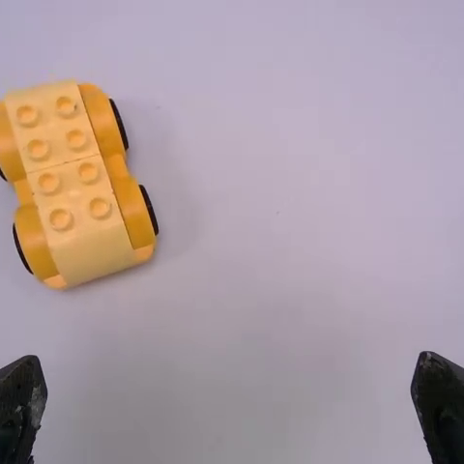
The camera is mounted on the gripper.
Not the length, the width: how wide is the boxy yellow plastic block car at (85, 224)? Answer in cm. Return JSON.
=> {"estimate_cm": 5}
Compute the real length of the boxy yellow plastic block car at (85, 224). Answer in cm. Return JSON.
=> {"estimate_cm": 9}
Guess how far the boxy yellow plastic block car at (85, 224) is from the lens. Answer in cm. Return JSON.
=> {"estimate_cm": 16}
